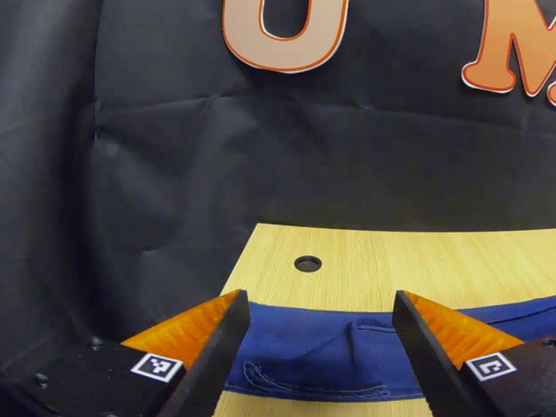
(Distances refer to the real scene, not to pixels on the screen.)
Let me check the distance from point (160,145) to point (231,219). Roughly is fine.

28 cm

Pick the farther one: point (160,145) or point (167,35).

point (160,145)

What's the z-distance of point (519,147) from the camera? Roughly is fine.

45 cm

